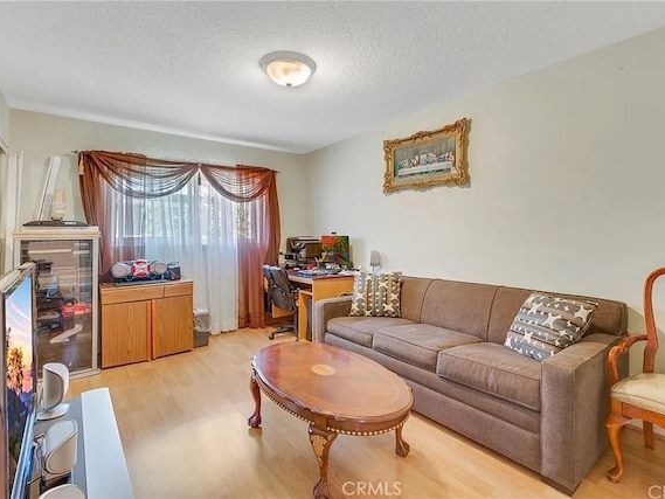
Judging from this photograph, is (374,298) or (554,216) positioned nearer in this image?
(554,216)

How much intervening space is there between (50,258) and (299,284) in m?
2.36

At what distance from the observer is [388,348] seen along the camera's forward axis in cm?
258

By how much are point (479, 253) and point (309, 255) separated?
218cm

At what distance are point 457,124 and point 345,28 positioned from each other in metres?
1.46

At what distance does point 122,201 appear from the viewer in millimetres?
3656

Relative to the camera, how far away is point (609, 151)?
2.26 meters

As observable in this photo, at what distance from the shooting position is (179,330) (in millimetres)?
3633

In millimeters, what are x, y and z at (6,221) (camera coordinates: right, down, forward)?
(-2775, -238, 3012)

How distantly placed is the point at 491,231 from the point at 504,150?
65 centimetres

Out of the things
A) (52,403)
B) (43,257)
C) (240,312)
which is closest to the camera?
(52,403)

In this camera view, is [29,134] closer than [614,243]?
No

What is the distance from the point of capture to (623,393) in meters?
1.76

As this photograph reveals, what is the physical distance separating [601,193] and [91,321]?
4.17 m

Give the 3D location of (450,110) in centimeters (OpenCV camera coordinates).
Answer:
(106, -125, 317)

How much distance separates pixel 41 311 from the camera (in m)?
3.03

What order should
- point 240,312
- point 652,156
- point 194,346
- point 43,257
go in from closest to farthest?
point 652,156
point 43,257
point 194,346
point 240,312

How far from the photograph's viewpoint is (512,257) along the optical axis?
9.07 ft

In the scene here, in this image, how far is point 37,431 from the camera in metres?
1.30

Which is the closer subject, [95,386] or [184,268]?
[95,386]

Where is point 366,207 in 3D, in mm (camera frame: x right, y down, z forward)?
(394, -489, 4109)

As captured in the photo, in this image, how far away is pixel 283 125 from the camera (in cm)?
378

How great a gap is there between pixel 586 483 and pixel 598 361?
1.96 feet
